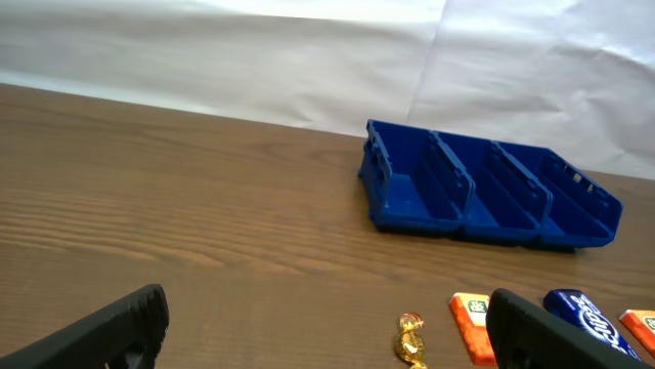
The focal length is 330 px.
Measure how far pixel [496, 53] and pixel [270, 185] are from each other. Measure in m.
Looks like 0.435 m.
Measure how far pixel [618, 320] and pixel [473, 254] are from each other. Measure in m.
Looks like 0.150 m.
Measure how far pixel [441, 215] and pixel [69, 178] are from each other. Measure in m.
Looks like 0.439 m.
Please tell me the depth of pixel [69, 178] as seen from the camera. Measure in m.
Its depth is about 0.375 m.
